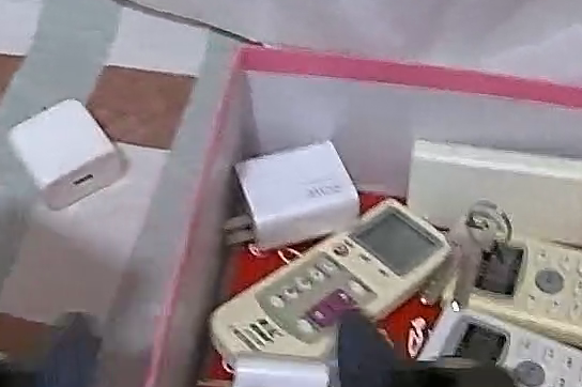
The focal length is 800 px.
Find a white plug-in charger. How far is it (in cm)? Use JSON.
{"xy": [59, 144], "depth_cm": 48.2}
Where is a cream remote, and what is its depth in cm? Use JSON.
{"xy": [373, 265], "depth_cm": 40.8}
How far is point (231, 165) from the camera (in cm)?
41.2
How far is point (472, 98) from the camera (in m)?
0.400
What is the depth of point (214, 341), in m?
0.374
